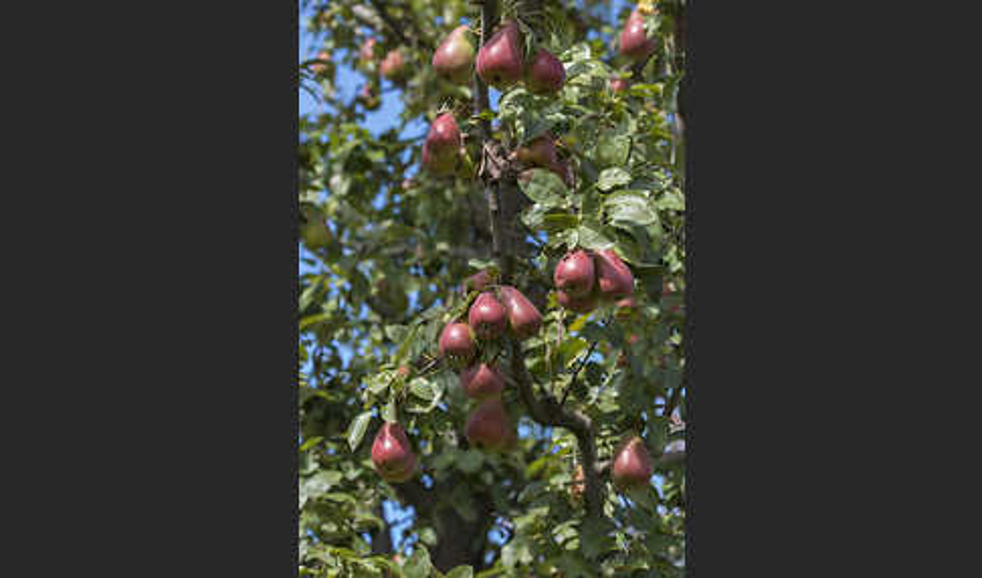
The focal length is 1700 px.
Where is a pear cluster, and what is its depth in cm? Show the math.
Pixel: (479, 370)
Edge pixels: (481, 447), (492, 277)
Apparent size = √((492 - 481)² + (447 - 277)²) = 170 px
Real size ≈ 22.9 cm
Distance = focal length · real size / apparent size = 1700 · 22.9 / 170 = 229.0 cm
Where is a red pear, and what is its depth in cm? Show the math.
Pixel: (502, 57)
Edge pixels: (496, 87), (512, 21)
Apparent size = √((512 - 496)² + (87 - 21)²) = 68 px
Real size ≈ 8.9 cm
Distance = focal length · real size / apparent size = 1700 · 8.9 / 68 = 222.5 cm
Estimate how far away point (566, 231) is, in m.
2.280
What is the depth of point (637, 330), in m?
2.808
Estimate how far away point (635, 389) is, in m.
2.676
